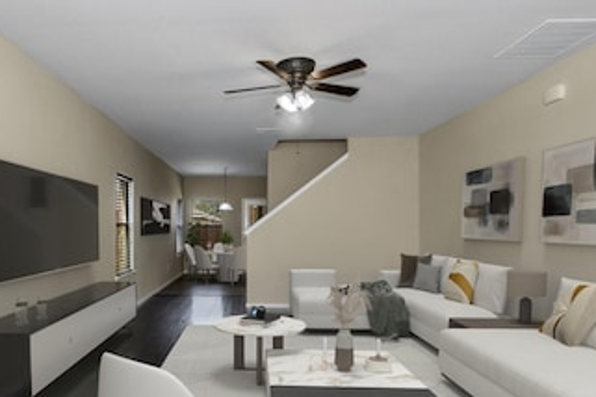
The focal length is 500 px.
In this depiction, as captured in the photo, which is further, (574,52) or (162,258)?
(162,258)

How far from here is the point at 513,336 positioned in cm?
387

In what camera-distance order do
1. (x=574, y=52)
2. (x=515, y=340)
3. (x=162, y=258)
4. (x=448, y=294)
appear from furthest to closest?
(x=162, y=258) → (x=448, y=294) → (x=574, y=52) → (x=515, y=340)

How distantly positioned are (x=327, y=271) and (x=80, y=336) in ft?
12.2

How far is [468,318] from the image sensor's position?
4.80 m

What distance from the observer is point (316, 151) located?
29.4ft

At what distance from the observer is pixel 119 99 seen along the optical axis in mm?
5378

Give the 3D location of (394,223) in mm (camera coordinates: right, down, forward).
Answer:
(1460, 437, 8281)

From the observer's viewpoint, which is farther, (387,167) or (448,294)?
(387,167)

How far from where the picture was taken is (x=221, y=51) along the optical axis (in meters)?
4.11

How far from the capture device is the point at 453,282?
574 centimetres

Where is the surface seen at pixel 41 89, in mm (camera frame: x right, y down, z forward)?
(-2246, -941, 4231)

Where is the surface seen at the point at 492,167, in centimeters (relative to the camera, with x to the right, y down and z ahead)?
(209, -30, 601)

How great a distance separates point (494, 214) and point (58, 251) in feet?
15.0

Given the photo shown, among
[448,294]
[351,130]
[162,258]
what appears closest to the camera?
[448,294]

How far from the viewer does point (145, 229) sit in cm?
830

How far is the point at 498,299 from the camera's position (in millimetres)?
5136

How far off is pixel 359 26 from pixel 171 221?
815 centimetres

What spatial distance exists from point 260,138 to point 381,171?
1983mm

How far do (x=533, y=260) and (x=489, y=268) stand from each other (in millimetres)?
398

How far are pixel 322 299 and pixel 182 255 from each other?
7.50 meters

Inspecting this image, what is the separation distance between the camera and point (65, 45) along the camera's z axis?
3.81 meters

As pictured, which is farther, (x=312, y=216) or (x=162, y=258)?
(x=162, y=258)
